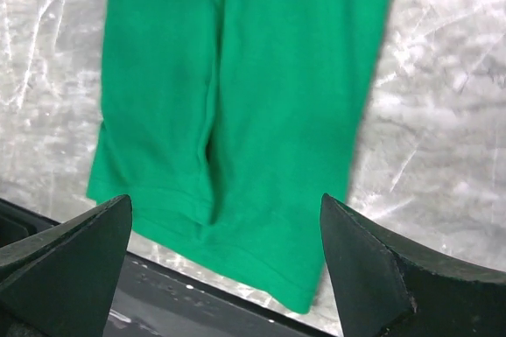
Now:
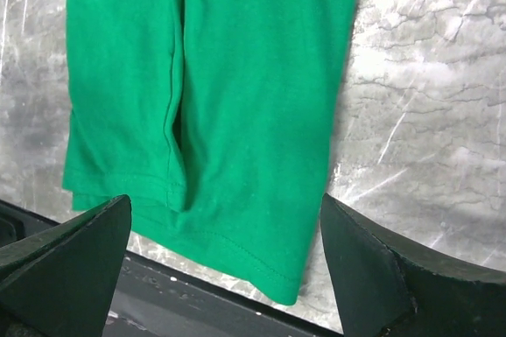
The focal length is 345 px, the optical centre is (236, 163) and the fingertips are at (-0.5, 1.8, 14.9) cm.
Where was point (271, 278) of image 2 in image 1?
[287, 289]
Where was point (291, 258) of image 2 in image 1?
[308, 271]
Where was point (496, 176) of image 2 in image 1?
[491, 208]
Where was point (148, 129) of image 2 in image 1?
[178, 148]
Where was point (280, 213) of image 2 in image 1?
[299, 230]
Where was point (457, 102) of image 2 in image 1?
[461, 144]
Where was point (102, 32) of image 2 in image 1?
[139, 55]
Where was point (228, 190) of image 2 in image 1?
[252, 207]
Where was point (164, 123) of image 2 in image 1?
[196, 144]
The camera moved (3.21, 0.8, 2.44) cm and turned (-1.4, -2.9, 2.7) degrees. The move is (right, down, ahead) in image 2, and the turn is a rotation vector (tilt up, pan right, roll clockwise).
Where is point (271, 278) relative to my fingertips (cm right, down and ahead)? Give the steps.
Same point in image 1: (287, 289)
Lens distortion: small
With the camera's turn undone = (287, 289) rotated by (1.4, 2.9, -2.7) degrees = (310, 278)
Parallax in x = 310 - 271 = 39 px
Pixels from centre = 310 - 236 = 74 px
Depth = (focal length · move right - pixels from centre · move ahead) / parallax = (345 · 3.21 - 74 · 2.44) / 39 = (1107.45 - 180.56) / 39 = 926.89 / 39 = 23.8 cm
Right of the camera = (x - centre x) · depth / focal length = (271 - 236) · 23.8 / 345 = 2.4 cm
Down from the camera = (y - centre y) · depth / focal length = (278 - 163) · 23.8 / 345 = 7.9 cm
From the fingertips = (right, down, depth) - fingertips = (2.4, 7.9, 23.8) - (-0.5, 1.8, 14.9) = (2.9, 6.1, 8.9) cm
If I closed now, would that point be between the fingertips? no
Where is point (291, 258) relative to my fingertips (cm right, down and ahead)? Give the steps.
Same point in image 1: (308, 271)
Lens distortion: small
With the camera's turn undone = (308, 271) rotated by (1.4, 2.9, -2.7) degrees = (331, 259)
Parallax in x = 331 - 291 = 40 px
Pixels from centre = 331 - 236 = 95 px
Depth = (focal length · move right - pixels from centre · move ahead) / parallax = (345 · 3.21 - 95 · 2.44) / 40 = (1107.45 - 231.8) / 40 = 875.65 / 40 = 21.9 cm
Right of the camera = (x - centre x) · depth / focal length = (291 - 236) · 21.9 / 345 = 3.5 cm
Down from the camera = (y - centre y) · depth / focal length = (258 - 163) · 21.9 / 345 = 6.0 cm
From the fingertips = (right, down, depth) - fingertips = (3.5, 6.0, 21.9) - (-0.5, 1.8, 14.9) = (4.0, 4.2, 7.0) cm
If I closed now, would that point be between the fingertips? no
